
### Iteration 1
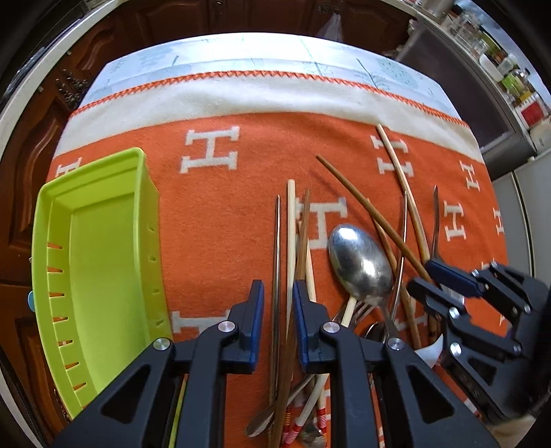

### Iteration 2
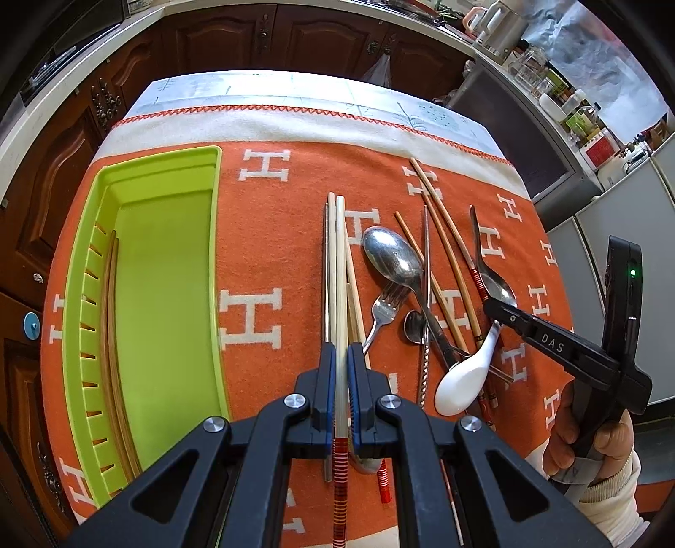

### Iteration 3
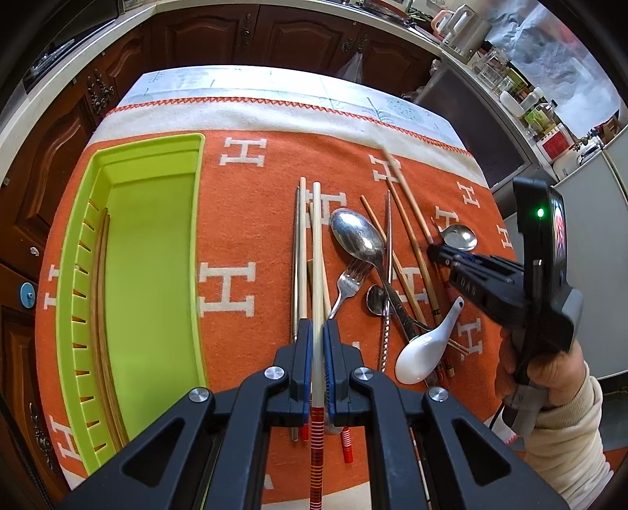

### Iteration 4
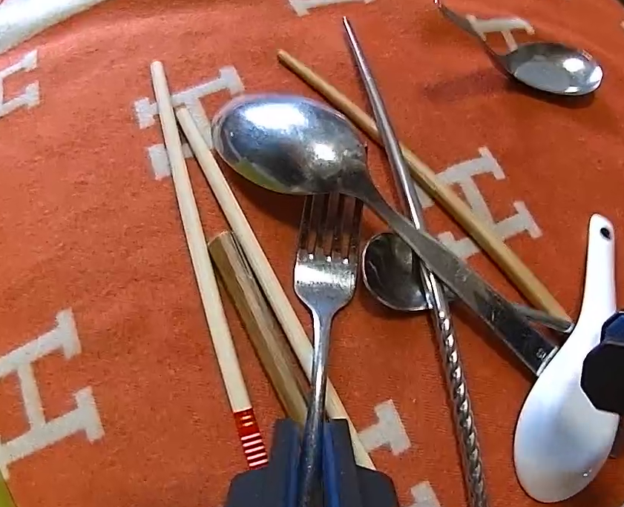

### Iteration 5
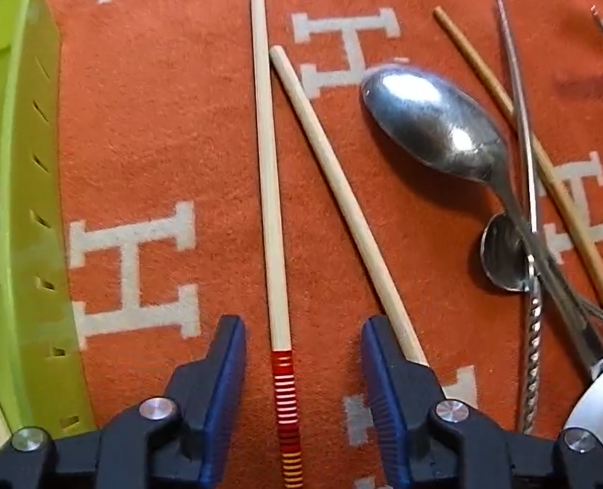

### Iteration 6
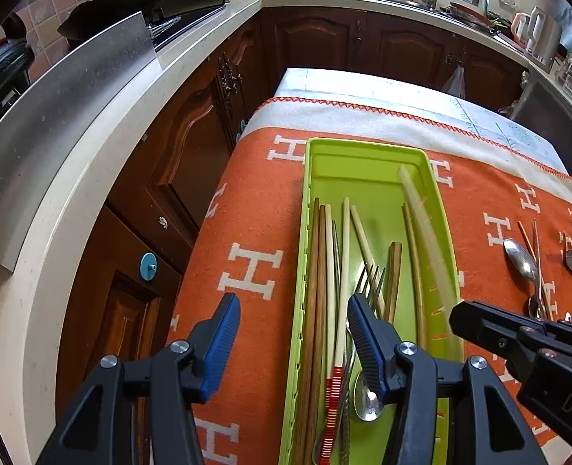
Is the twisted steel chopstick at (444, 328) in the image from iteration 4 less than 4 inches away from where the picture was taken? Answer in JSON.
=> {"answer": false}
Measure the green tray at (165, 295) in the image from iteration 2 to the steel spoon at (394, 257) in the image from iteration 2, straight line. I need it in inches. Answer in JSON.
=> {"answer_in": 7.3}
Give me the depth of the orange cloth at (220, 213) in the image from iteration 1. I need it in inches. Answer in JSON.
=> {"answer_in": 5.9}
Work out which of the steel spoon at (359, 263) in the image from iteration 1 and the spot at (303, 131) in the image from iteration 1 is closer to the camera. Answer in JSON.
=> {"answer": "steel spoon at (359, 263) in the image from iteration 1"}
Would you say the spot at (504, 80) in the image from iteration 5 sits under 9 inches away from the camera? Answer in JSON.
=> {"answer": true}
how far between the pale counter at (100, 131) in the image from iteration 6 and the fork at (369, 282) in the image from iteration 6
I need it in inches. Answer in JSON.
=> {"answer_in": 11.5}
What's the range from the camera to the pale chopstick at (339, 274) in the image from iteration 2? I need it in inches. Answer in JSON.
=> {"answer_in": 5.7}
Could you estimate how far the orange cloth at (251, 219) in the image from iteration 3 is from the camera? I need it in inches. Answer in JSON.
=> {"answer_in": 8.3}
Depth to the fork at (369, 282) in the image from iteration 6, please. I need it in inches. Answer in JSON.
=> {"answer_in": 7.7}
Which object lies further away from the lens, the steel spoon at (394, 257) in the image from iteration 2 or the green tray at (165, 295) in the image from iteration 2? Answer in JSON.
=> {"answer": "steel spoon"}
